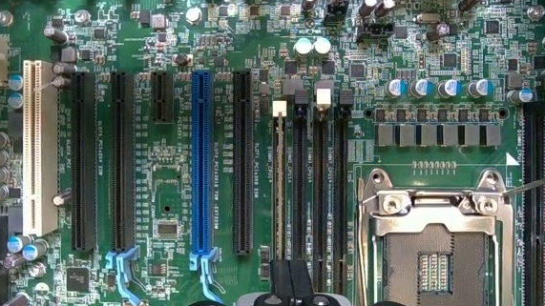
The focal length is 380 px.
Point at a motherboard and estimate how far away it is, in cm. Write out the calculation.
Location: (202, 137)
Endpoints: (5, 165), (534, 159)
Span in pixels = √((534 − 5)² + (165 − 159)²) = 529 px
Physical span ≈ 26.9 cm
Depth = focal length × physical span ÷ span in pixels = 380 × 26.9 ÷ 529 = 19.3 cm
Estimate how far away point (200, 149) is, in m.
0.187
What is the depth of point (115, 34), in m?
0.195
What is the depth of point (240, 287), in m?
0.191
